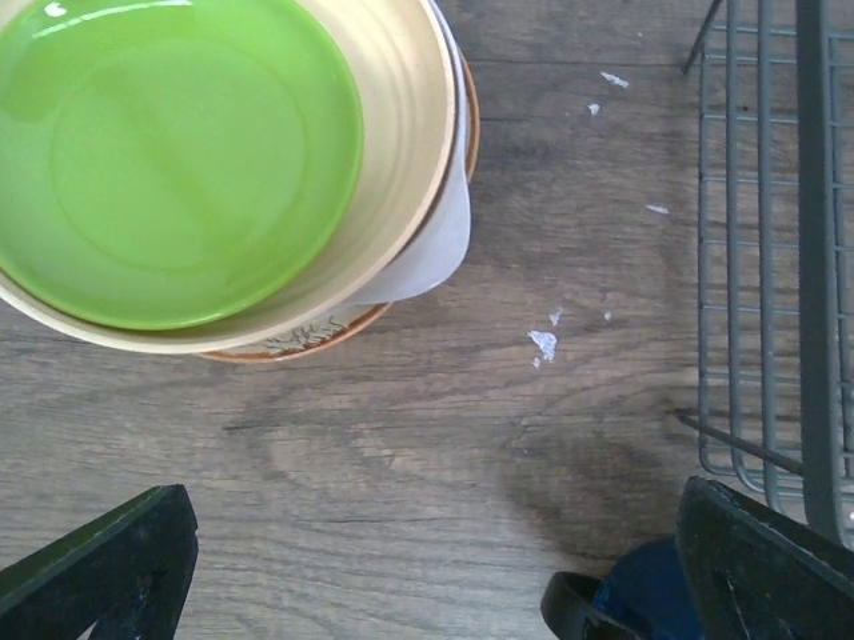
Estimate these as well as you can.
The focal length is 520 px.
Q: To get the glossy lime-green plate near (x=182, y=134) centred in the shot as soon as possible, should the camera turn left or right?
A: left
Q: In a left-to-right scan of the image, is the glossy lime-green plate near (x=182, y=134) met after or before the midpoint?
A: before
